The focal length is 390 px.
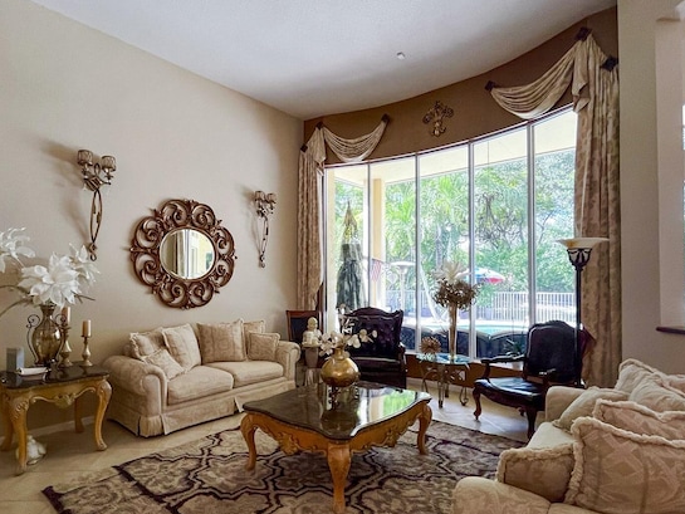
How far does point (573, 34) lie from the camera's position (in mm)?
4077

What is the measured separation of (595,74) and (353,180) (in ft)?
10.7

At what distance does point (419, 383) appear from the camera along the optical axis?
17.5 feet

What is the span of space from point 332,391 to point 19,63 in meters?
3.93

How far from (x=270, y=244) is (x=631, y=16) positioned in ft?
14.5

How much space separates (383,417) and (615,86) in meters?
3.46

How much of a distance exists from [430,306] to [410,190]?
5.43 ft

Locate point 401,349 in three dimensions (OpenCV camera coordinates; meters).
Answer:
(0.68, 1.09, 4.59)

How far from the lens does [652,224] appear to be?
319cm

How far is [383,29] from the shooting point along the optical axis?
4.02 metres

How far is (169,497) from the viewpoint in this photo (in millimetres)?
2360

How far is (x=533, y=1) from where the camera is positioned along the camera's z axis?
370 cm

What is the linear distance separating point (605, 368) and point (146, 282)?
4.55m

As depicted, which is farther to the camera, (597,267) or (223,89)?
(223,89)

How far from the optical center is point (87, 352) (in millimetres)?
3348

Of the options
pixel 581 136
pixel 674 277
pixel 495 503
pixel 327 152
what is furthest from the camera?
pixel 327 152

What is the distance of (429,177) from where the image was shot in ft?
18.2

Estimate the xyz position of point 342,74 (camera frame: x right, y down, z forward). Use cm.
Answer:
(-1, -220, 487)

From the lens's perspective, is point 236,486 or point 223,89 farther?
point 223,89

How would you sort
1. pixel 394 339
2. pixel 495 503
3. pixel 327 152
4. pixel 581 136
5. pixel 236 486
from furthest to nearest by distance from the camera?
pixel 327 152, pixel 394 339, pixel 581 136, pixel 236 486, pixel 495 503

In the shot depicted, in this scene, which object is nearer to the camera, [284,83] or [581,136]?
[581,136]

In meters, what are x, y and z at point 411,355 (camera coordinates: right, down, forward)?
(0.95, 1.36, 5.47)

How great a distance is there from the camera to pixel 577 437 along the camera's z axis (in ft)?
4.08
